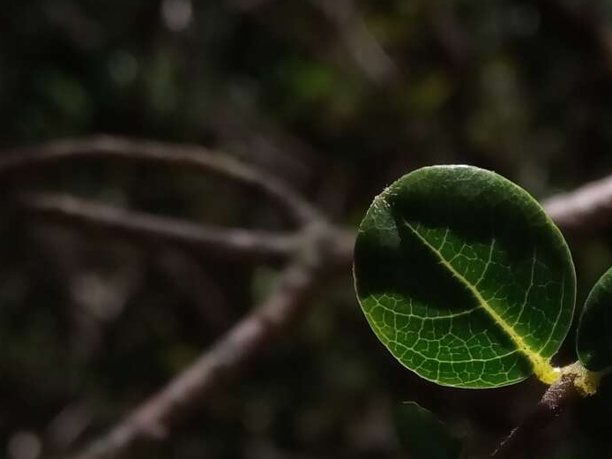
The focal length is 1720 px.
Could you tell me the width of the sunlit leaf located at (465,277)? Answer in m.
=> 0.015 m
